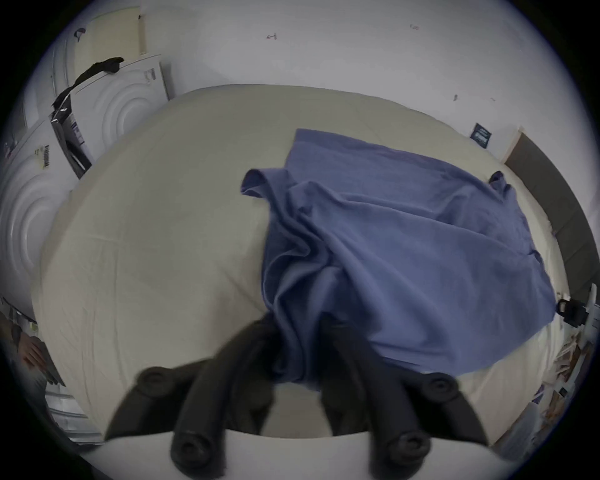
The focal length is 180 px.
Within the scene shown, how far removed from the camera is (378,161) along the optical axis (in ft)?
0.83

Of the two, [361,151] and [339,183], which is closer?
[339,183]

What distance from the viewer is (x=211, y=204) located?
0.17m

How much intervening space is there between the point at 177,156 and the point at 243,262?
0.24 m

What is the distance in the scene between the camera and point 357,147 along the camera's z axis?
0.27m

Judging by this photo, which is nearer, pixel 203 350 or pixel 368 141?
pixel 203 350

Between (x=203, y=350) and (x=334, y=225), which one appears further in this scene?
(x=334, y=225)

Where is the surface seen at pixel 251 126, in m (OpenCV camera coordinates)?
(-0.091, -0.214, 0.278)

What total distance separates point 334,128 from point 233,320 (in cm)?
33.5

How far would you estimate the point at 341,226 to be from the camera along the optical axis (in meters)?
0.18

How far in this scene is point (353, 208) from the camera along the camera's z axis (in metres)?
0.19

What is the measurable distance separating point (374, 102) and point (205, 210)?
27.49 inches

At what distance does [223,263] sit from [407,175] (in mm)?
285

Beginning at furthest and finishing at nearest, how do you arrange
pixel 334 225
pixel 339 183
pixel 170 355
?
pixel 339 183, pixel 334 225, pixel 170 355

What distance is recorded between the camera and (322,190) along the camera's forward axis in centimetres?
19.6

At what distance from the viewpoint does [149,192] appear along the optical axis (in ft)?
0.60

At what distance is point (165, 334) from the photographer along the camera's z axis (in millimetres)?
102

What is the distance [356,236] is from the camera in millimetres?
177

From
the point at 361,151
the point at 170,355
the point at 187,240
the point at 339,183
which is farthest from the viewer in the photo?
the point at 361,151

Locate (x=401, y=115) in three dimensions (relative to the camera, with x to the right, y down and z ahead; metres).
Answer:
(0.341, -0.426, 0.438)

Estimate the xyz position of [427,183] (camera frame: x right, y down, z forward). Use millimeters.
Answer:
(211, -96, 236)

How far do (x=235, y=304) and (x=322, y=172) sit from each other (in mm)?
194

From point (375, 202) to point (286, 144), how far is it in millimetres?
154
